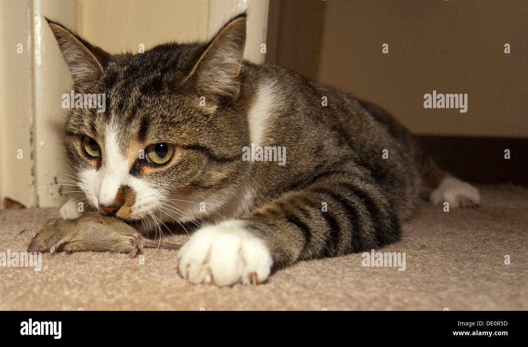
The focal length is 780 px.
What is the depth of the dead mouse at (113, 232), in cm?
48.3
